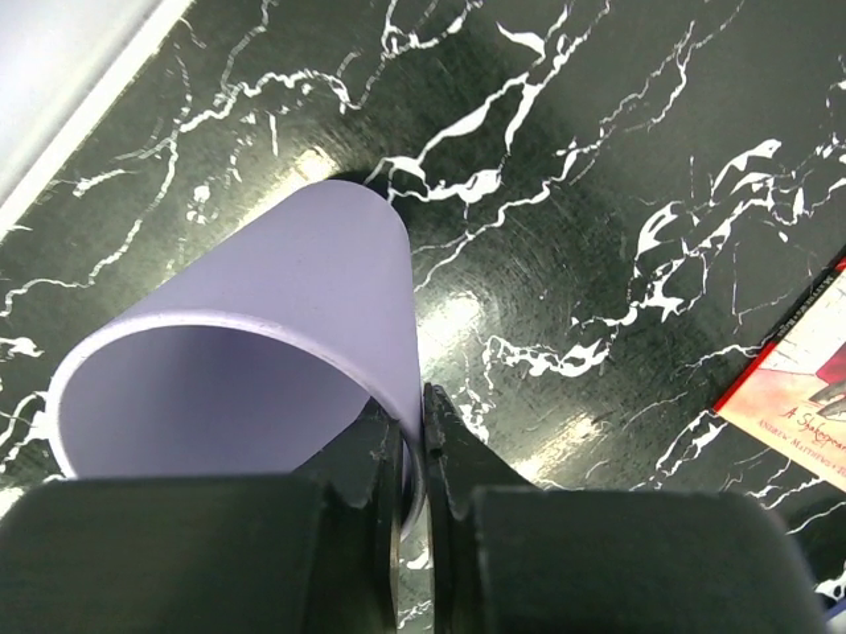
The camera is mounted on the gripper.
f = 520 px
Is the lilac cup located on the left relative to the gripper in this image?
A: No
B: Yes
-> B
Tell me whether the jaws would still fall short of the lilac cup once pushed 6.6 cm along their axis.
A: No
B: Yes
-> A
